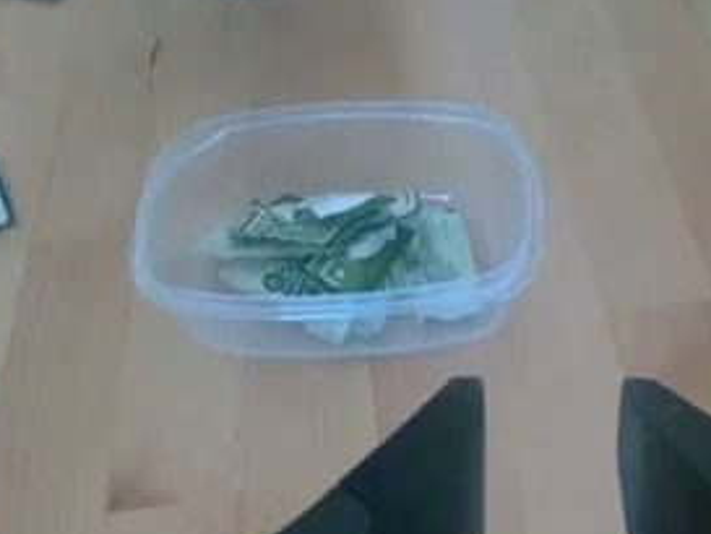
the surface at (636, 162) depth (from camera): 37cm
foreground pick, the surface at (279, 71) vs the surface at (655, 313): the surface at (655, 313)
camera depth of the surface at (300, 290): 33cm
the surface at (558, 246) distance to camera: 34cm
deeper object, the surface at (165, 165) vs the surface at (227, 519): the surface at (165, 165)
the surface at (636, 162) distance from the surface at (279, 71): 18cm
